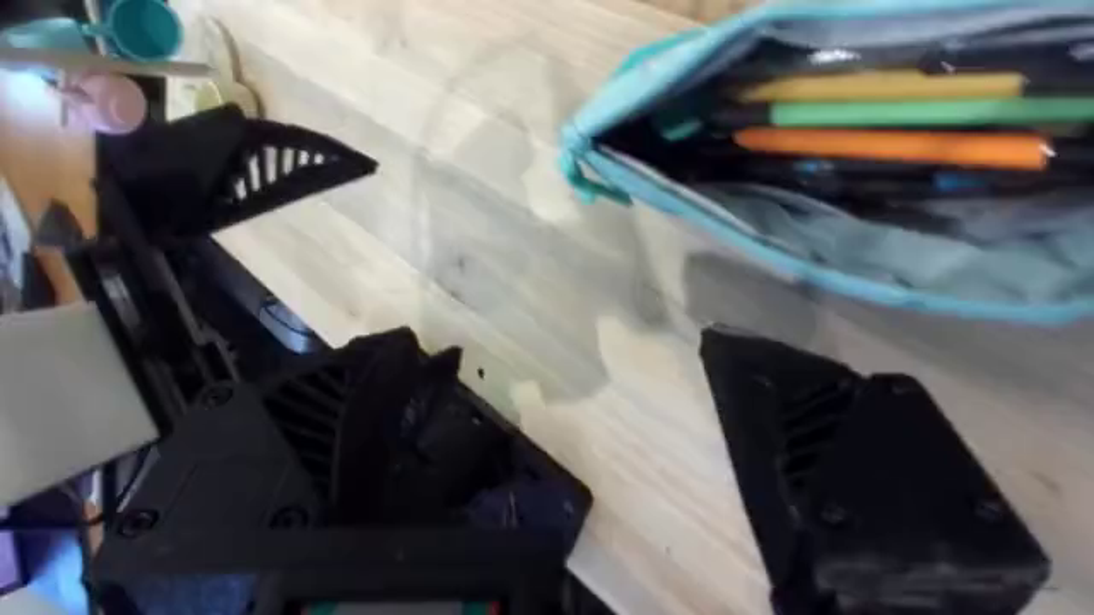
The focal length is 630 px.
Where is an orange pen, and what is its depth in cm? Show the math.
Pixel: (889, 147)
Opposite edges: (739, 145), (1050, 151)
Size in pixels = sqrt((1050 - 739)^2 + (151 - 145)^2) = 311 px
Actual size ≈ 11.0 cm
Depth = focal length * actual size / size in pixels = 630 * 11.0 / 311 = 22.3 cm
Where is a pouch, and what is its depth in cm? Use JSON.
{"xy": [889, 257], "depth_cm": 21.7}
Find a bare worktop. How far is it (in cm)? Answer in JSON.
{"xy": [515, 257], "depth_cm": 42.1}
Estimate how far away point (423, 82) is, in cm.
44.2
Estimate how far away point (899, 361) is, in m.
0.29
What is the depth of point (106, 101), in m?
0.55
